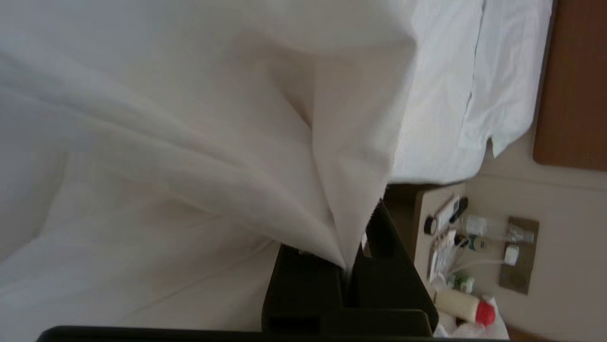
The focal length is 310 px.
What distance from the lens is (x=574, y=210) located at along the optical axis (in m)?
0.96

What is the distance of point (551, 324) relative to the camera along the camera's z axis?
99.0 cm

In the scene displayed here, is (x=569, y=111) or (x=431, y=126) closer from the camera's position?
(x=431, y=126)

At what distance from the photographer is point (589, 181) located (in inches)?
36.65

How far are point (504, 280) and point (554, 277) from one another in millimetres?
139

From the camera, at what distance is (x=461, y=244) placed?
111.6 cm

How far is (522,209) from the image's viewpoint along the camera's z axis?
1041mm

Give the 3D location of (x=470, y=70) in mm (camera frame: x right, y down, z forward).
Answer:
(383, -241, 712)

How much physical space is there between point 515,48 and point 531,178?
0.51 m

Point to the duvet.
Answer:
(213, 143)

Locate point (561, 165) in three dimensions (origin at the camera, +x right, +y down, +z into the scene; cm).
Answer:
(79.2, -3.0, 95.0)

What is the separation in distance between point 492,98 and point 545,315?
77.6cm

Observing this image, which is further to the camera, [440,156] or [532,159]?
[532,159]

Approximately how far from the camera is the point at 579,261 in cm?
94.6

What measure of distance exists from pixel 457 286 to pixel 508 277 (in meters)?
0.17

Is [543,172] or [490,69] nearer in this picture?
[490,69]

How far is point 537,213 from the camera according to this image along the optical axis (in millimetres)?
1014

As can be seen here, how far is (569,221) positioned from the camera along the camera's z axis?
0.96 metres
